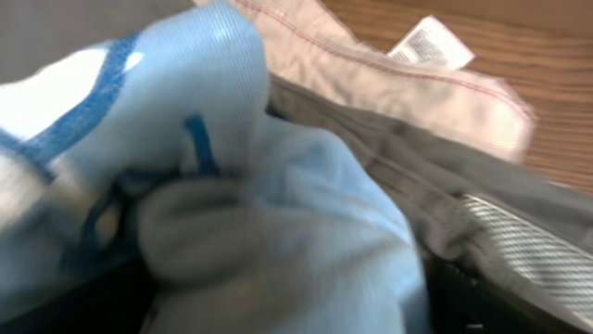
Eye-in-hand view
true distance the spot at 179,80 to the spot at 15,234: 50 millimetres.
distance camera to the spot at 119,236: 83 millimetres.
the spot at 466,156 z distance from camera: 107 millimetres.
the spot at 54,194 camera range: 71 millimetres.
